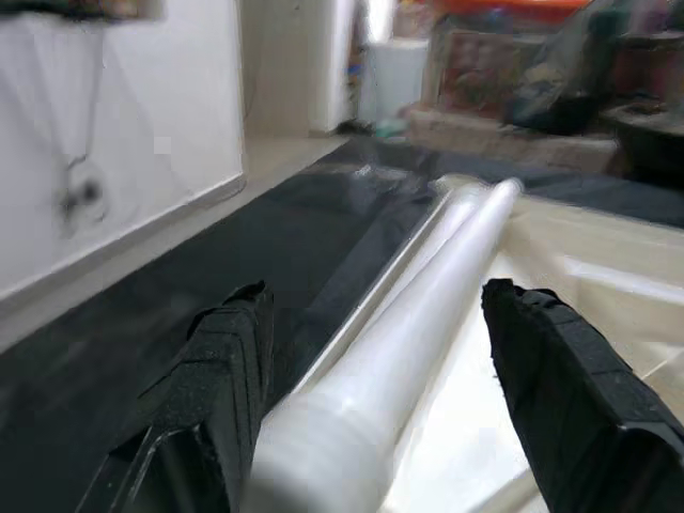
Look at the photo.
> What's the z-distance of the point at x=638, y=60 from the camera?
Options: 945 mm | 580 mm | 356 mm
945 mm
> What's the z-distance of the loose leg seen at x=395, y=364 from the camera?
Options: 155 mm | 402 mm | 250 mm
155 mm
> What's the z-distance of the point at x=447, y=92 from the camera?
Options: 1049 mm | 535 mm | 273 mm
1049 mm
